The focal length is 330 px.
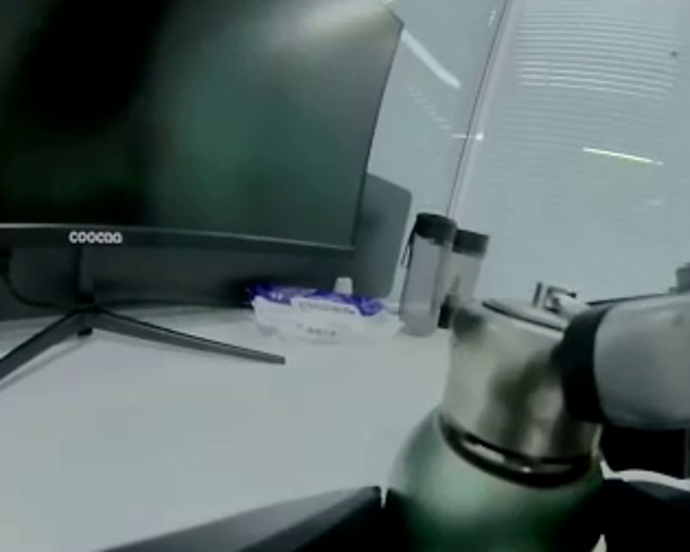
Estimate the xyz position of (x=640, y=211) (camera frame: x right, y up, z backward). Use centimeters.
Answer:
(63.5, 17.8, -53.8)

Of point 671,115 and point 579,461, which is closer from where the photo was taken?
point 579,461

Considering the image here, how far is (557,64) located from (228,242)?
0.909 metres

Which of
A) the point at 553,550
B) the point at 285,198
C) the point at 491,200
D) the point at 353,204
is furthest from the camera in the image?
the point at 491,200

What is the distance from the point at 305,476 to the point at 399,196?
1.925 ft

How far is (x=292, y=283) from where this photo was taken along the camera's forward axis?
55.4 cm

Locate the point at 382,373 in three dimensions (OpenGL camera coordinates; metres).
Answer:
(0.038, -0.111, -0.372)

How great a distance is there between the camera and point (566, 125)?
679mm

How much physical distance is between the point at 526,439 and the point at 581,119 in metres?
0.900

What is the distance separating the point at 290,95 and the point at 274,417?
0.324 meters

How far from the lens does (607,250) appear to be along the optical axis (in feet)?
1.936

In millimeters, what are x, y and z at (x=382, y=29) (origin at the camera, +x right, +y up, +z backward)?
(25, 342, -425)

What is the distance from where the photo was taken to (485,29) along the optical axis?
787mm

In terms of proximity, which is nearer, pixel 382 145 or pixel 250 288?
pixel 250 288

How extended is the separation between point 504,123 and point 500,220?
27.7cm

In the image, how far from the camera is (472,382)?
0.074m

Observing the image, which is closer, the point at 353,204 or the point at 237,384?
the point at 237,384

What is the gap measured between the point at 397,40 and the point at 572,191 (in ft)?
1.746

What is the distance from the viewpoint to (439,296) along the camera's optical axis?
540 mm

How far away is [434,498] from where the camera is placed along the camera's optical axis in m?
0.073

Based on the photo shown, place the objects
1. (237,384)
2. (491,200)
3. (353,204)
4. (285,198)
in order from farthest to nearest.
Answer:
(491,200) > (353,204) > (285,198) > (237,384)

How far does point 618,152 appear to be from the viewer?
0.580 metres

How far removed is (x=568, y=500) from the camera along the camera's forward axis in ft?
0.194
